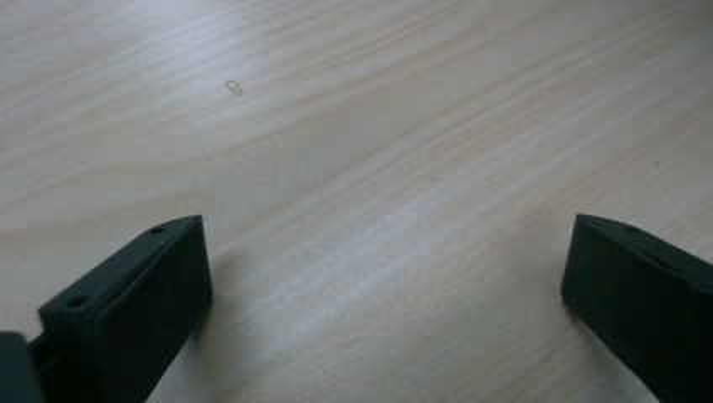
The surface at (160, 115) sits 5 in from the camera.
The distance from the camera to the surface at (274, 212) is 4 in.
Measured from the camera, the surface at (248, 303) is 4 in away.
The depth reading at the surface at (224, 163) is 5 in.
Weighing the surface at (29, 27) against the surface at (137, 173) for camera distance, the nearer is the surface at (137, 173).
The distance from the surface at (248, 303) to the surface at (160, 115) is 3 in.
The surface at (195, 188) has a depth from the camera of 5 in.
